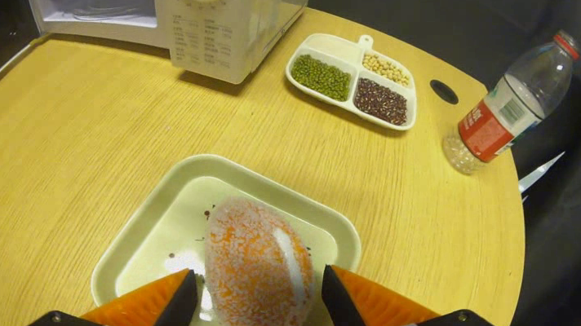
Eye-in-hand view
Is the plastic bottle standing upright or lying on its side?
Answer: Standing upright
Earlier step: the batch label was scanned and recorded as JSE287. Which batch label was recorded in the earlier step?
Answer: The recorded batch label was JSE287.
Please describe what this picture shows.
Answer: The picture shows a wooden table holding a pale tray with a speckled orange and whitish object on it, a divided dish of beans or similar small items, a clear bottle with a red and white label, and part of a white appliance, with two orange and black gripper fingers at the lower edge.
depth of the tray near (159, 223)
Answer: 15.8 cm
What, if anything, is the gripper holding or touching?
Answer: The gripper's fingers are positioned on either side of the speckled orange and whitish object, but it is unclear whether they are touching it.
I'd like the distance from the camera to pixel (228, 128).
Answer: 21.5 cm
